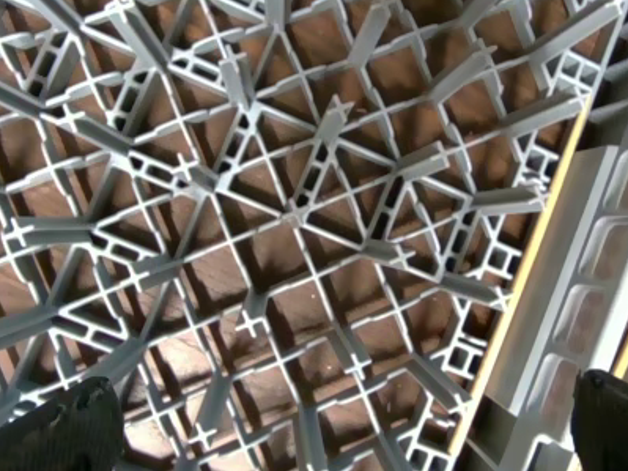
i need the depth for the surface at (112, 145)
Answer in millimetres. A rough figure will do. 280
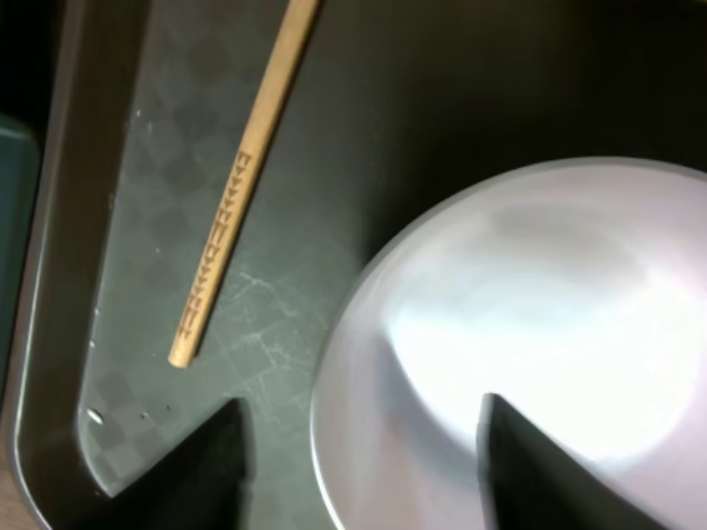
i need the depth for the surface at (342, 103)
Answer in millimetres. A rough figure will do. 140
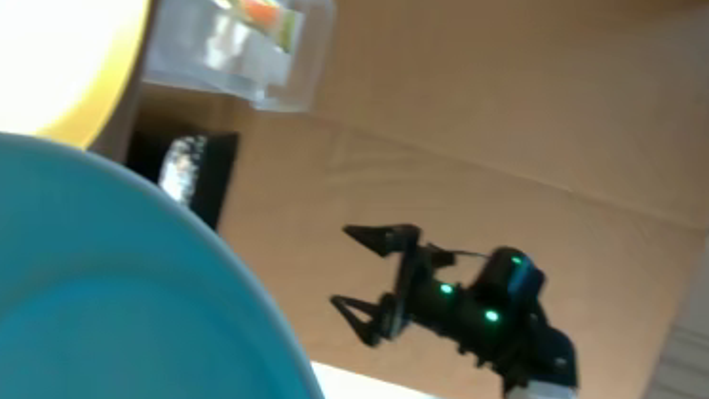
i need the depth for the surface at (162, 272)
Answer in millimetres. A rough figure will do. 128
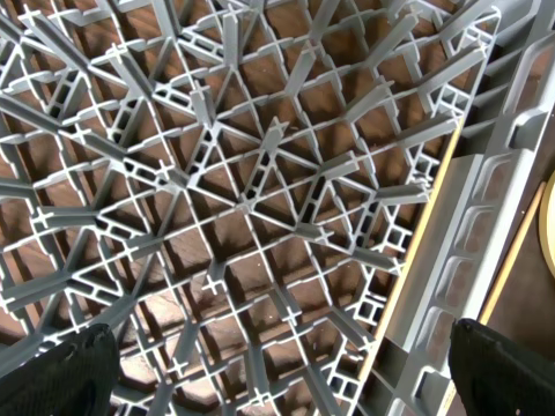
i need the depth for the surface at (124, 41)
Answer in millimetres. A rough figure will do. 302
